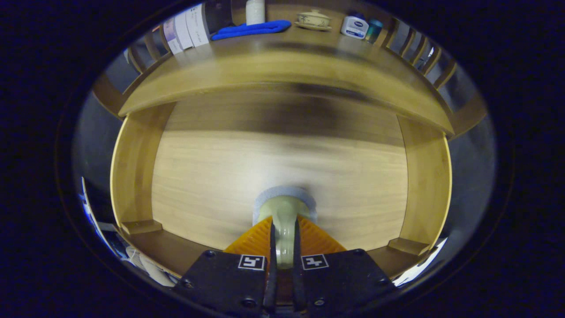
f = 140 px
How far is the scrubbing brush located at (284, 211) from me, looking through this camera?
1: 13cm
2: 3cm
3: 2cm
4: 7cm
=> 1
Answer this for the image: the point at (327, 243) closer to the camera than the point at (347, 159)?
1: Yes
2: No
=> 1
The point at (357, 140): less than 40cm from camera?
1: Yes
2: No
=> 1
